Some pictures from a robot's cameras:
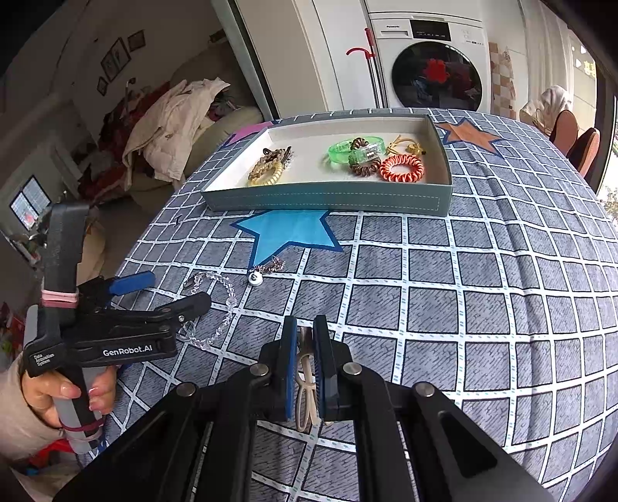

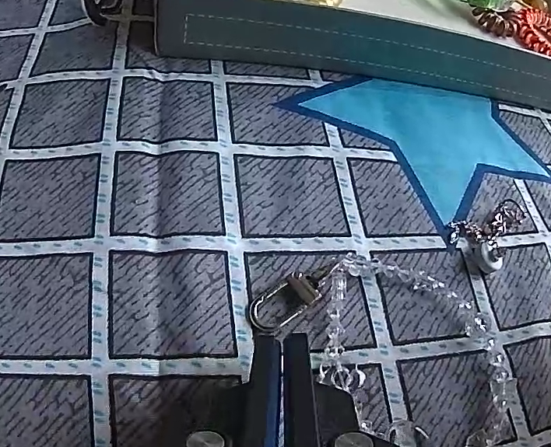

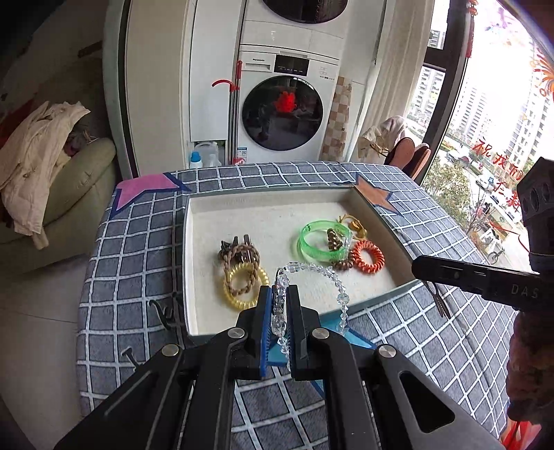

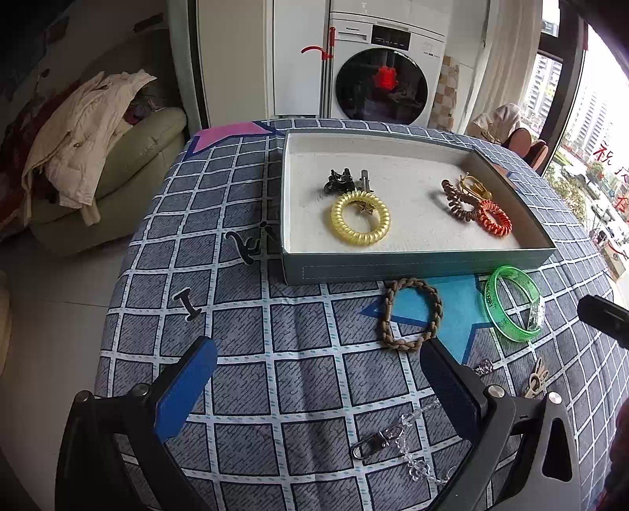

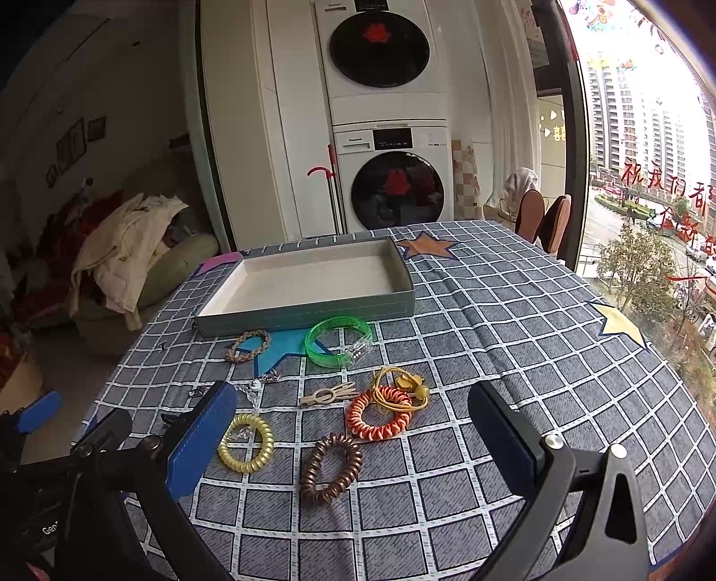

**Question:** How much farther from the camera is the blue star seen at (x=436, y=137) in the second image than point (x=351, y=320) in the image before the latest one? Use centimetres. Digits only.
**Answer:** 4.0

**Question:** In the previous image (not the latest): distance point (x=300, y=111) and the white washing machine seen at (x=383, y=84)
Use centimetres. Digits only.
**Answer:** 46.9

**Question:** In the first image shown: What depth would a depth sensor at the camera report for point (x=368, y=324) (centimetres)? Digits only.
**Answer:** 15.7

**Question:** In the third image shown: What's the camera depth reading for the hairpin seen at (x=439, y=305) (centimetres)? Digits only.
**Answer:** 16.3

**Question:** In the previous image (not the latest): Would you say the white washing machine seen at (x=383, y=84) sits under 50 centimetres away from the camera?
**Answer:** no

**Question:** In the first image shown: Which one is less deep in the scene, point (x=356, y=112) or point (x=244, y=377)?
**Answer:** point (x=244, y=377)

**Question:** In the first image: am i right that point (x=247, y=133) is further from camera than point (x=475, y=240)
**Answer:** yes

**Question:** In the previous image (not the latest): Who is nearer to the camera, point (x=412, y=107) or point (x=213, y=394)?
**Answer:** point (x=213, y=394)

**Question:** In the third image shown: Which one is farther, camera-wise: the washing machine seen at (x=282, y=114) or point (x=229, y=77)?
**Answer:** washing machine seen at (x=282, y=114)

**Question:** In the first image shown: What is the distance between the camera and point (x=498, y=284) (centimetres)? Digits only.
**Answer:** 13.9

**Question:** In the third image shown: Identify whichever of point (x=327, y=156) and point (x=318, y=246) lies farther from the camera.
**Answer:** point (x=327, y=156)

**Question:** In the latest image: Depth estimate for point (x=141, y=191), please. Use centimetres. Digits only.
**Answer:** 130.6

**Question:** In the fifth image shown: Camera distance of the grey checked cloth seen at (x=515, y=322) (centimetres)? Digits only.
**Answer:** 29.6

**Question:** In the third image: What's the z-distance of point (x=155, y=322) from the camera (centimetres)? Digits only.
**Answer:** 12.5

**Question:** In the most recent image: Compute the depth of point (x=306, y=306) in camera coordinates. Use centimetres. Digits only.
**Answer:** 32.4

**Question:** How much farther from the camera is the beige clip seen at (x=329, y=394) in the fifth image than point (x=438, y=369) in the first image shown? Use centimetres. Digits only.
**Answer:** 12.3

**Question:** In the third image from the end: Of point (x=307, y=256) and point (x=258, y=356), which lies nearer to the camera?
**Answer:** point (x=258, y=356)

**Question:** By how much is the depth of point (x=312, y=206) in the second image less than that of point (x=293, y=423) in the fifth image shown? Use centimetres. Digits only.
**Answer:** 5.6

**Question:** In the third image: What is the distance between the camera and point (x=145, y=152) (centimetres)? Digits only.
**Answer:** 75.4

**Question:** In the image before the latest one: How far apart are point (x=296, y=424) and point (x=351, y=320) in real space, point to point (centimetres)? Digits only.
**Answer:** 7.8

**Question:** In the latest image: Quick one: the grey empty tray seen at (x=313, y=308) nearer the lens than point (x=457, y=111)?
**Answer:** yes

